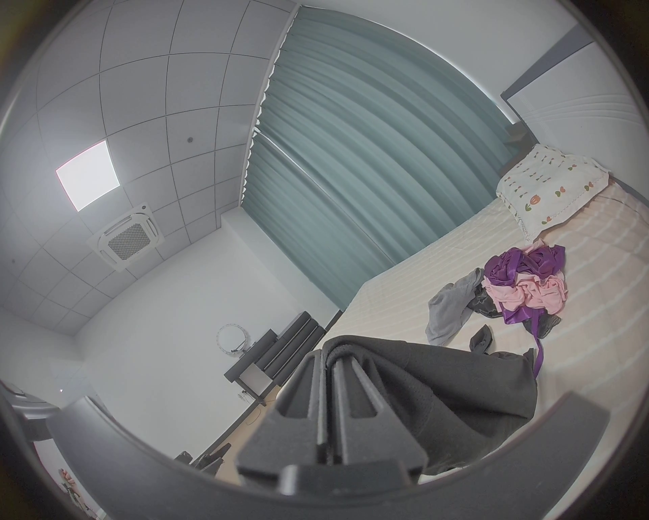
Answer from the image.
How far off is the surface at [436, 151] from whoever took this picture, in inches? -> About 43.9 in.
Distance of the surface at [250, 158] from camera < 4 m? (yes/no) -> Yes
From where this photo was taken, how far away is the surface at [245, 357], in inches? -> Roughly 88.8 in.
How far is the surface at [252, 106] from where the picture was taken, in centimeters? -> About 168.4 cm.
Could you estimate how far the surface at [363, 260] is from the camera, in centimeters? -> Roughly 221.8 cm.
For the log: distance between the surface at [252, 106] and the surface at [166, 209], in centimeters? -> That's roughly 179.2 cm.
